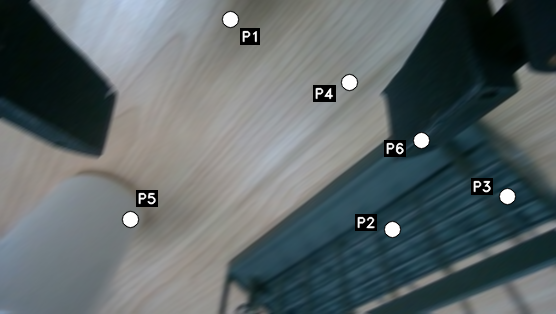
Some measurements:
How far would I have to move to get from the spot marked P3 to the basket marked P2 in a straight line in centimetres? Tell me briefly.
My estimate is 7.1 cm.

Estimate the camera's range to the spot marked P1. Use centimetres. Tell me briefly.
Depth: 14.8 cm.

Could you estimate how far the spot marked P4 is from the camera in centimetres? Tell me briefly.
About 16.4 cm from the camera.

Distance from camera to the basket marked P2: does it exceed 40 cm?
Nope.

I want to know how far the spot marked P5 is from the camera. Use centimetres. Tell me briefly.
20.9 cm from the camera.

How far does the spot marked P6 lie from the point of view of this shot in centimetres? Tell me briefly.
Depth: 7.2 cm.

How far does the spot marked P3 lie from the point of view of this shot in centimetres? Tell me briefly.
That's 16.8 cm.

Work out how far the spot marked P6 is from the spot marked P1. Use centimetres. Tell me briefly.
Somewhere around 11.9 cm.

